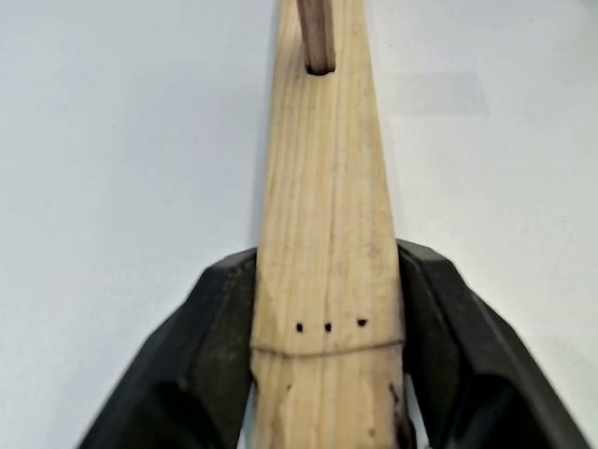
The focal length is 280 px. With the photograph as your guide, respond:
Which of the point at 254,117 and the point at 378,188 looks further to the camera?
the point at 254,117

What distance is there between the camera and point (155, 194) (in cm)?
11.2

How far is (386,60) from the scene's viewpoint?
0.14 m

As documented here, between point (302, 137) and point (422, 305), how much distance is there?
0.07m

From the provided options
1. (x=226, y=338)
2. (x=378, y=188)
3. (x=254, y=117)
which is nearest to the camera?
(x=226, y=338)

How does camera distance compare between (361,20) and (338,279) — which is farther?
(361,20)

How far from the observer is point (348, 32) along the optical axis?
11.7cm

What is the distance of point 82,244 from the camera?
0.10m

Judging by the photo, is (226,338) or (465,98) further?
(465,98)

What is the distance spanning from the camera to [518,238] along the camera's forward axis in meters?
0.10

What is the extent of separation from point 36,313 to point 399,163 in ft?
0.46

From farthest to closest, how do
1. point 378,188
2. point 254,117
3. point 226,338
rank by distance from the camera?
1. point 254,117
2. point 378,188
3. point 226,338

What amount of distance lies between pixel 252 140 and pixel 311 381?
0.316 ft

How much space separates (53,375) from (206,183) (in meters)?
0.08

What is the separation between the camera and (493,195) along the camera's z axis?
108 millimetres

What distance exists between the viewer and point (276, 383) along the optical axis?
2.73 inches

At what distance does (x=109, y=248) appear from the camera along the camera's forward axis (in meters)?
0.10

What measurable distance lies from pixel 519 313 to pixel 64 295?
0.15 meters

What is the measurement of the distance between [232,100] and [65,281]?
0.319 ft

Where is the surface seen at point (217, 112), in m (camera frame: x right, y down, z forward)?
(-0.045, -0.057, 0.127)

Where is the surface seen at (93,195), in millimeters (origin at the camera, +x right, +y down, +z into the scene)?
(-89, -18, 113)

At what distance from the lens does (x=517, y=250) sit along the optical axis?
0.10 m

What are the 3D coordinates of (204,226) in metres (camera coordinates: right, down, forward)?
(-0.042, -0.005, 0.106)
